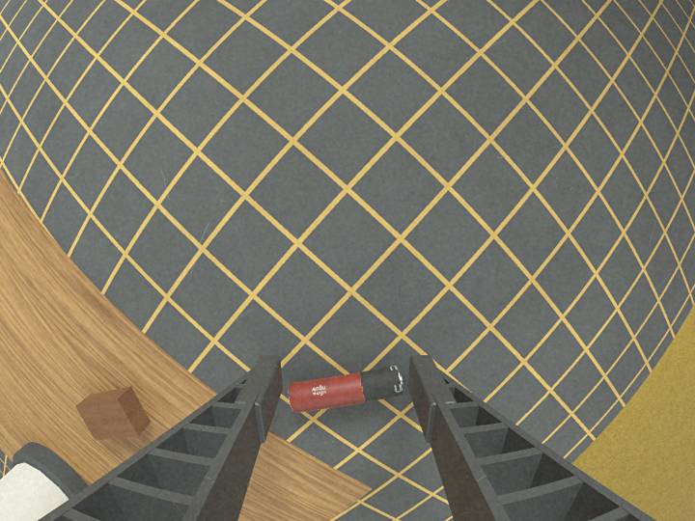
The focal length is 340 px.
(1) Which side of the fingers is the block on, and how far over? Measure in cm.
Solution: 12.3 cm to the left.
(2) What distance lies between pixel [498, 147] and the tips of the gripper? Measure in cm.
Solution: 12.4 cm.
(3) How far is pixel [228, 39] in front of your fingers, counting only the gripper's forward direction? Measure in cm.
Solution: 0.8 cm.
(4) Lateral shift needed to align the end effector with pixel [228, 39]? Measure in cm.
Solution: 5.5 cm to the left.
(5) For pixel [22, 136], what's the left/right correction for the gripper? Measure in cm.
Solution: 19.7 cm to the left.
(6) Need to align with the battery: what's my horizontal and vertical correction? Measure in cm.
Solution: 0.0 cm to the right; 0.6 cm down.
